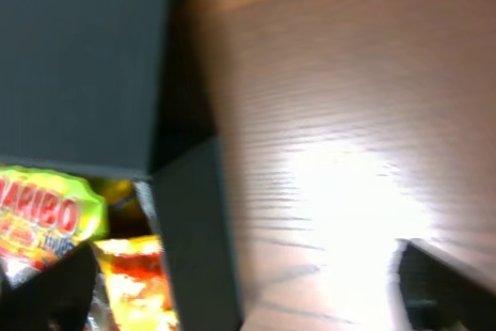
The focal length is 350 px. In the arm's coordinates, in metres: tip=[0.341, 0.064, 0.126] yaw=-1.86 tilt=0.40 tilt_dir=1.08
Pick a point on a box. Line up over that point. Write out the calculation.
Box: pixel (85, 121)
Going straight down, the gripper lands at: (330, 125)
Offset right in the image ≈ -0.120 m
Offset up in the image ≈ 0.009 m
Image right, in the arm's axes = (cos(yaw), sin(yaw)) = (cos(-1.86), sin(-1.86)) = (-0.285, -0.958)
Image up, in the arm's axes = (-sin(yaw), cos(yaw)) = (0.958, -0.285)
Move = offset right · image right + offset up · image up = -0.120 · (-0.285, -0.958) + 0.009 · (0.958, -0.285) = (0.043, 0.112) m
Target = tip + move = (0.341, 0.064) + (0.043, 0.112) = (0.384, 0.176) m
Length of the move = √(0.043² + 0.112²) = 0.120 m
Lined up already (within 0.02 m)? 0.120 ≥ 0.02, so no
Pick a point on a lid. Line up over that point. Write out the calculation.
Lid: pixel (43, 131)
Going straight down, the gripper lands at: (330, 125)
Offset right in the image ≈ -0.154 m
Offset up in the image ≈ -0.001 m
Image right, in the arm's axes = (cos(yaw), sin(yaw)) = (cos(-1.86), sin(-1.86)) = (-0.285, -0.958)
Image up, in the arm's axes = (-sin(yaw), cos(yaw)) = (0.958, -0.285)
Move = offset right · image right + offset up · image up = -0.154 · (-0.285, -0.958) + (-0.001) · (0.958, -0.285) = (0.043, 0.148) m
Target = tip + move = (0.341, 0.064) + (0.043, 0.148) = (0.384, 0.212) m
Length of the move = √(0.043² + 0.148²) = 0.154 m
Lined up already (within 0.02 m)? 0.154 ≥ 0.02, so no
